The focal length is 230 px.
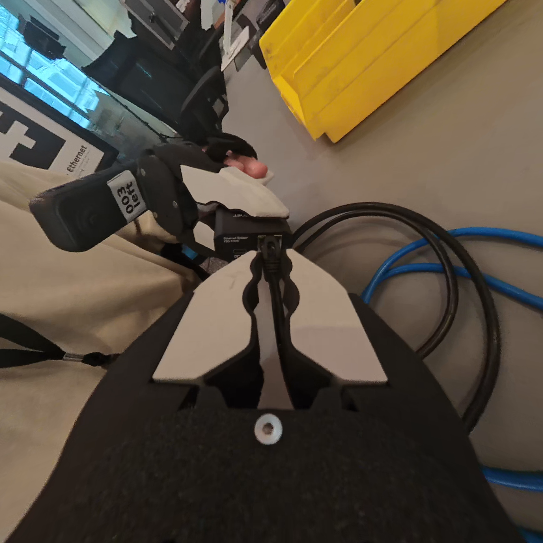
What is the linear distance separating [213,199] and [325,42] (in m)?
0.191

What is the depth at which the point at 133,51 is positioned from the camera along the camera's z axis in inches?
44.55

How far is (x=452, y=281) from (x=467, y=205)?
7.1cm

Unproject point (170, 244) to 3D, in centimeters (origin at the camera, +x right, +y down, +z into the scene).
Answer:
(-21.1, -5.7, 47.4)

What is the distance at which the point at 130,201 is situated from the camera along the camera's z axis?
0.680 feet

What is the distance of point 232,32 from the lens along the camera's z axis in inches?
46.82

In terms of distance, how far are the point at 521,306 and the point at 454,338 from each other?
0.040 meters

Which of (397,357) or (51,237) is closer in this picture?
(397,357)

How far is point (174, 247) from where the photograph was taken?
487 millimetres

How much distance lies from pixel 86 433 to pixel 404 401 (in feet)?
0.250

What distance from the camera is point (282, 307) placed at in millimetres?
120

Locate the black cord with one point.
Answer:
(271, 265)

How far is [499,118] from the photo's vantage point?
18.9cm

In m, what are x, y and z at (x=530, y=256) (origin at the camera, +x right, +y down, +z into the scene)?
(0.165, -0.009, 0.145)

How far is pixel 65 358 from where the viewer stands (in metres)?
0.219

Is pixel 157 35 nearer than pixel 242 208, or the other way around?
pixel 242 208

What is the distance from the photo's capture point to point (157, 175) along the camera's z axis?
193 millimetres

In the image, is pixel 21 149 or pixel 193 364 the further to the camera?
pixel 21 149
